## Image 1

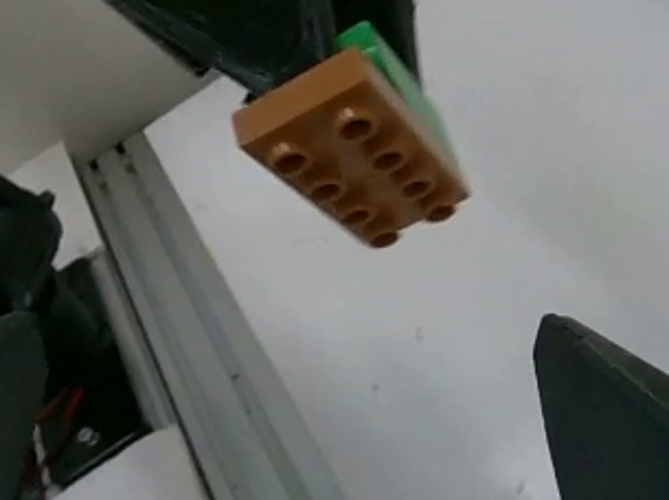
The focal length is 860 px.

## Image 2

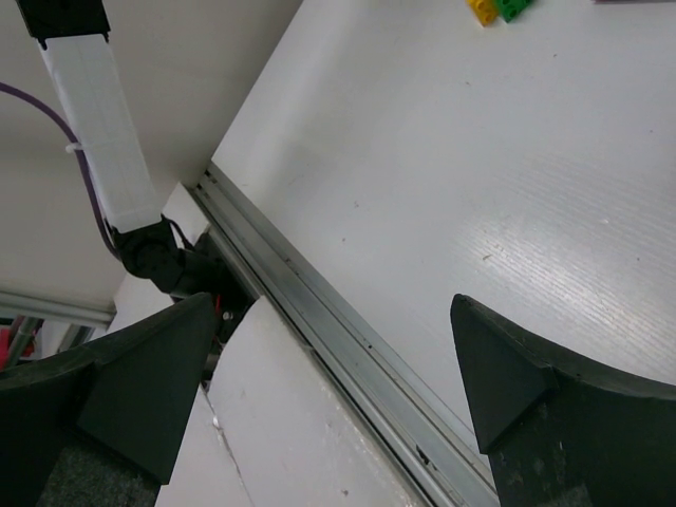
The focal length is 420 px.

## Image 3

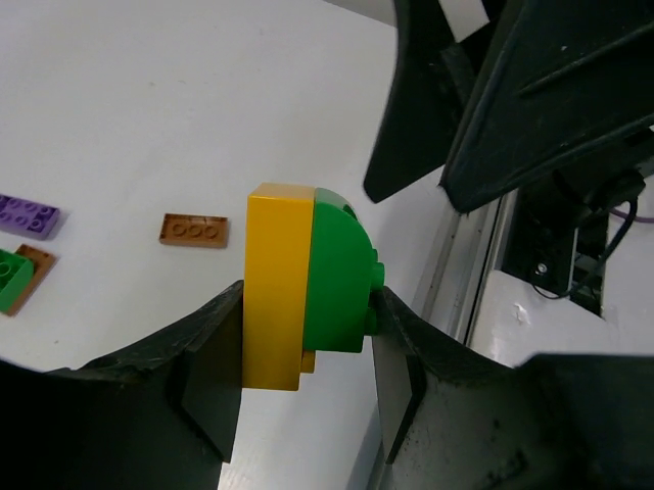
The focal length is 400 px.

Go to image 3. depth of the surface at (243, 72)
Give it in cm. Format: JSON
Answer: {"result_cm": 53.4}
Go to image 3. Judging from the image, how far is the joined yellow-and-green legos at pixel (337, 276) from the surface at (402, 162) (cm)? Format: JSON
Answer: {"result_cm": 9.4}
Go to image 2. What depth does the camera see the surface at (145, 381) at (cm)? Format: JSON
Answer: {"result_cm": 9.9}
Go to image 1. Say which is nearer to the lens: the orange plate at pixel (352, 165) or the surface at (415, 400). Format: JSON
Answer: {"result": "orange plate at pixel (352, 165)"}
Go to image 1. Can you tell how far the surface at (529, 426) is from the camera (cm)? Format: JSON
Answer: {"result_cm": 43.2}
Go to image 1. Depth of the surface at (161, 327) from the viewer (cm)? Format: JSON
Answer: {"result_cm": 60.1}
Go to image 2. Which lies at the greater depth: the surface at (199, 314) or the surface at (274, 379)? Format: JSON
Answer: {"result": "surface at (274, 379)"}
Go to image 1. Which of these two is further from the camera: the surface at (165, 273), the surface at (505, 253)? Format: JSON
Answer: {"result": "surface at (165, 273)"}
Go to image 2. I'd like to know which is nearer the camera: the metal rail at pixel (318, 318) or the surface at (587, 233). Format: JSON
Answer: {"result": "surface at (587, 233)"}
